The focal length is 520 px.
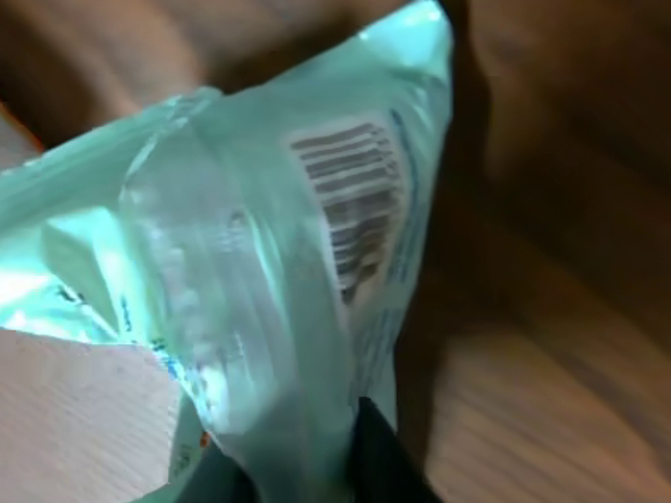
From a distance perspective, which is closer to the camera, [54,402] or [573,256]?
[573,256]

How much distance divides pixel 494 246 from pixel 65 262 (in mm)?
72

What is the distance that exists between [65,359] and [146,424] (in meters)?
0.03

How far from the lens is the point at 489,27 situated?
8.4 cm

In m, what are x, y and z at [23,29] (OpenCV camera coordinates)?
(-0.062, -0.044, 0.097)

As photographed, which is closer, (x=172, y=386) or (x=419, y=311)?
(x=419, y=311)

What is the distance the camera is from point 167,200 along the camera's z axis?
63mm

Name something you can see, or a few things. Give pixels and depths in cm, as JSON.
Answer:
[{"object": "barcode", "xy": [352, 197], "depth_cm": 6.9}]

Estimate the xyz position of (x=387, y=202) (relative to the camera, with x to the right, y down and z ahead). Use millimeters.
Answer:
(7, -7, 73)

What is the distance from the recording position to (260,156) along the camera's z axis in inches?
2.63

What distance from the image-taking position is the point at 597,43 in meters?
0.08

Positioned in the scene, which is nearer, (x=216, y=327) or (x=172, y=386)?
(x=216, y=327)

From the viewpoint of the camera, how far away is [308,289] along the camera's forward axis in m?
0.07

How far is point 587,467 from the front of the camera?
0.366ft

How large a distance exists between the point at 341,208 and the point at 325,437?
32 mm

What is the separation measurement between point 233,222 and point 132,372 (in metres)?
0.08

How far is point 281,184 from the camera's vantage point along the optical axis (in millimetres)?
66

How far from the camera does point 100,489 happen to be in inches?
5.83
